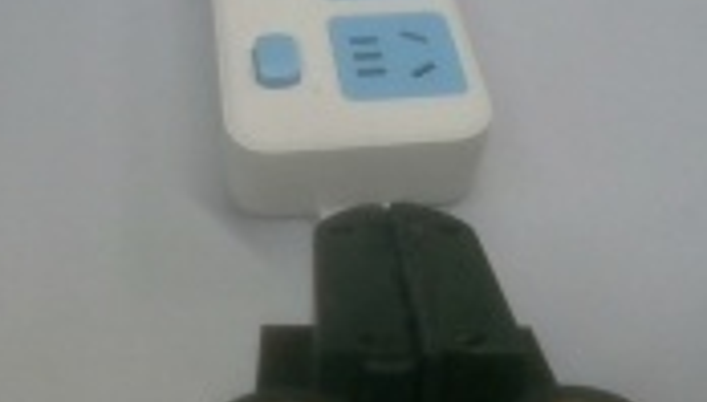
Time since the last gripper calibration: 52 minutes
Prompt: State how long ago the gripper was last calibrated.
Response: 52 minutes ago

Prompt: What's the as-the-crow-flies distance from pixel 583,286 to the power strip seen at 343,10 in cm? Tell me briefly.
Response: Best guess: 10.1 cm.

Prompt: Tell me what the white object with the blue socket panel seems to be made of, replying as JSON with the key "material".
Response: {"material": "plastic"}

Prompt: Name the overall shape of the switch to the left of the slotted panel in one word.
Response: Rectangular

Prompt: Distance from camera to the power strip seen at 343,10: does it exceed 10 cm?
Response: yes

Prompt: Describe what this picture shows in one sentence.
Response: A dark gripper points toward a white power strip with a blue switch and a blue socket panel on a plain pale grey surface.

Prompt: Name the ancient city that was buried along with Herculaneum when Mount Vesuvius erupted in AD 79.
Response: The city was Pompeii.

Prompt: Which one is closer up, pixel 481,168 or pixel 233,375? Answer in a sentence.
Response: Pixel 233,375 sits closer.

